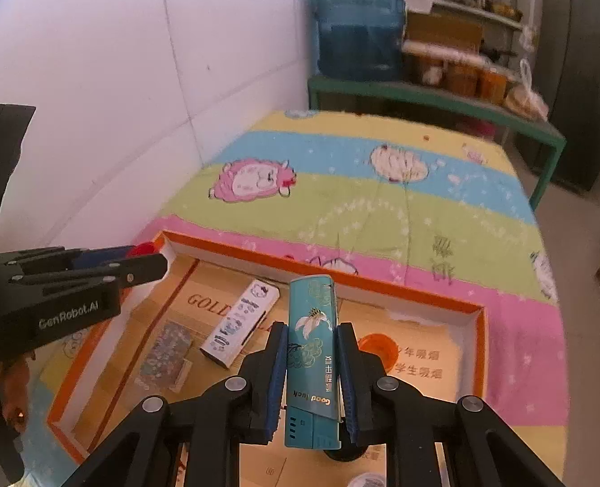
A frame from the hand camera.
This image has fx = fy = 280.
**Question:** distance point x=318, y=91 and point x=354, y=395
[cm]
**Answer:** 86cm

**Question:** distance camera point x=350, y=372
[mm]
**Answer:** 80mm

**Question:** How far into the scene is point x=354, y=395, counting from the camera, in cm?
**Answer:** 7cm

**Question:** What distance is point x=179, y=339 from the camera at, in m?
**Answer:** 0.19m

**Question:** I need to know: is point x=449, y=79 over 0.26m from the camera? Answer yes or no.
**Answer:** yes

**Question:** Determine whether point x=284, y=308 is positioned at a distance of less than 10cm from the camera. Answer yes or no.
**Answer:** no

